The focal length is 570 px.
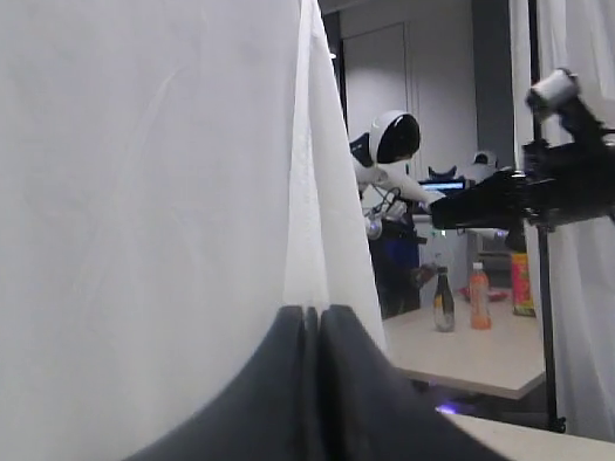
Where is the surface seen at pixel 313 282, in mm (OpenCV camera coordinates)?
(12, 102, 1125)

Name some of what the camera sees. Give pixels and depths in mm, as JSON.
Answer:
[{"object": "white curtain", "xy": [127, 199], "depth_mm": 887}]

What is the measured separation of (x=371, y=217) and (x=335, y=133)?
1.197 metres

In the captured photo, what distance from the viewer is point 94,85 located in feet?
2.840

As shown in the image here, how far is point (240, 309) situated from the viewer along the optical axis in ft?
3.448

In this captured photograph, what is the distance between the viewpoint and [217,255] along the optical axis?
1019 mm

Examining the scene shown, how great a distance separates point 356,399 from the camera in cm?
7.9

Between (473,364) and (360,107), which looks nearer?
(473,364)

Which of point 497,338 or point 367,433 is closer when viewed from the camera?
point 367,433

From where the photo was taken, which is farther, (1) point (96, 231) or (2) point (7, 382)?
(1) point (96, 231)

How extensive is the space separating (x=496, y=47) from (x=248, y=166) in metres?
5.092

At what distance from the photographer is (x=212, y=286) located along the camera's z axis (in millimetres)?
1004

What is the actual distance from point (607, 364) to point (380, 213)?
118.3cm

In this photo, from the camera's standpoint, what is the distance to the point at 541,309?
136.3cm

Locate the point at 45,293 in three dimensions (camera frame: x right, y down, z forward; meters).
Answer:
(-0.344, 0.082, 0.773)

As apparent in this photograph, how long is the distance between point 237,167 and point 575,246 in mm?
845

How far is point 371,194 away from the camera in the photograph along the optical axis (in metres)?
2.512

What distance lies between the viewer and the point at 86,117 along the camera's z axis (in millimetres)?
850
